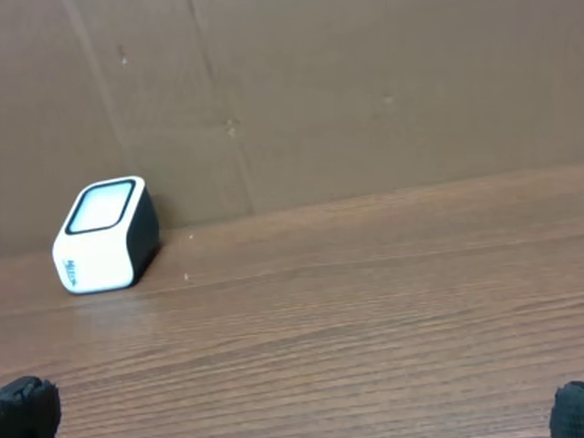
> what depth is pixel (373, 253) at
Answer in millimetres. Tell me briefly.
Pixel (373, 253) is at a depth of 503 mm.
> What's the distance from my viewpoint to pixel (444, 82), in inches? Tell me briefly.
Pixel (444, 82) has a depth from the camera of 22 in.
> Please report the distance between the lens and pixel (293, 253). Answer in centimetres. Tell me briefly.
In this image, the depth of pixel (293, 253) is roughly 54 cm.
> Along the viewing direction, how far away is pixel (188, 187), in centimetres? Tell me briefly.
Pixel (188, 187) sits 67 cm from the camera.
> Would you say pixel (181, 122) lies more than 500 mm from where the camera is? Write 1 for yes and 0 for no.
1
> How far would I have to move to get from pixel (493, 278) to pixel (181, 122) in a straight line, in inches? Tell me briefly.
The estimated distance from pixel (181, 122) to pixel (493, 278) is 16 in.
